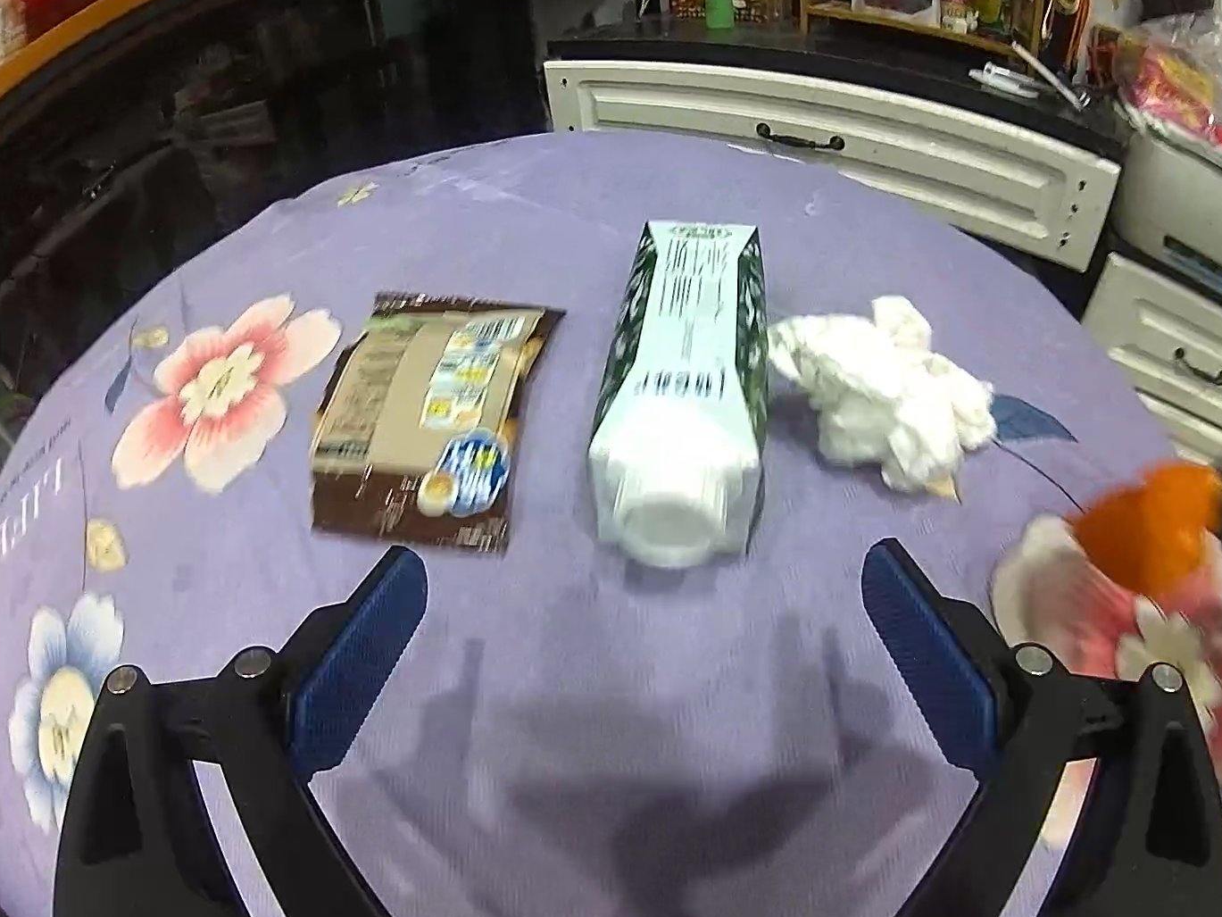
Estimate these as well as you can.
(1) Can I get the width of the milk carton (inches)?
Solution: 1.8 inches.
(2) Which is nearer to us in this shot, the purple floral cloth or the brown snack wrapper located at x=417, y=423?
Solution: The purple floral cloth.
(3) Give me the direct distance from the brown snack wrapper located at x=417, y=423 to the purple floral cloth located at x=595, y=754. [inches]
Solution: 5.2 inches.
